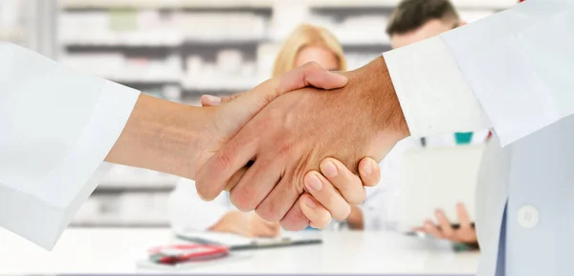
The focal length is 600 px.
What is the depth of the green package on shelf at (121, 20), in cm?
489.1
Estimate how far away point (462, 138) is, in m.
3.398
